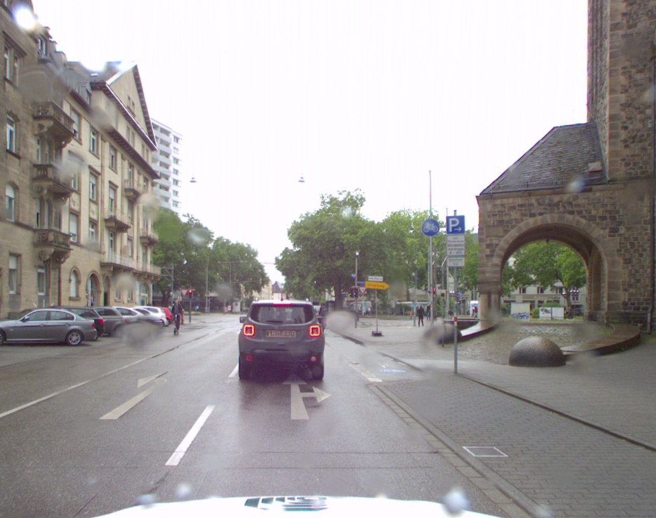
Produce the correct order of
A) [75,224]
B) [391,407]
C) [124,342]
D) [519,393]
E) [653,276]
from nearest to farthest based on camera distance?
[391,407], [519,393], [124,342], [653,276], [75,224]

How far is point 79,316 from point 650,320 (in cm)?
2382

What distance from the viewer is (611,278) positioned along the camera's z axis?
23.7 meters

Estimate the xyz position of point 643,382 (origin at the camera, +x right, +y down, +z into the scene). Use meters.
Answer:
(5.69, 2.28, 9.68)

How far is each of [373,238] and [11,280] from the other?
59.3 meters

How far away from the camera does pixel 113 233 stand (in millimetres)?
41662

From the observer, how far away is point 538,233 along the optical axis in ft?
97.3

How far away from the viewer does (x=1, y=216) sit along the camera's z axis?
2402cm

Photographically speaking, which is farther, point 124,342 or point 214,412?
point 124,342

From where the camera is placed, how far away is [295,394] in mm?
8539

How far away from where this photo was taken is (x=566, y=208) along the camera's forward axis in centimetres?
2453

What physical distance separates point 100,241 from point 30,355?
988 inches

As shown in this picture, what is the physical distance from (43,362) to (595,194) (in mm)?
23354

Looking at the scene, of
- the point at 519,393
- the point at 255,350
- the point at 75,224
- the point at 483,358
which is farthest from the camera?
the point at 75,224

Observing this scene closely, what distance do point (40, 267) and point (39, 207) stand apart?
3519 millimetres

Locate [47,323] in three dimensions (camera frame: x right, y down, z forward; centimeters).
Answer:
(-1059, 239, 1767)

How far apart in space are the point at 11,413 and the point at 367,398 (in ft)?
18.1

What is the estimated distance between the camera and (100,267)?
124 feet

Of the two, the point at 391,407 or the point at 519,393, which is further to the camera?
the point at 519,393

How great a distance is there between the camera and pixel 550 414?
7198mm

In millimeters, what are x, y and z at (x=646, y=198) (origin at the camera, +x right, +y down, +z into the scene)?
(13507, -2438, 23556)

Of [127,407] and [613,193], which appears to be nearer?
[127,407]

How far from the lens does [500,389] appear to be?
358 inches
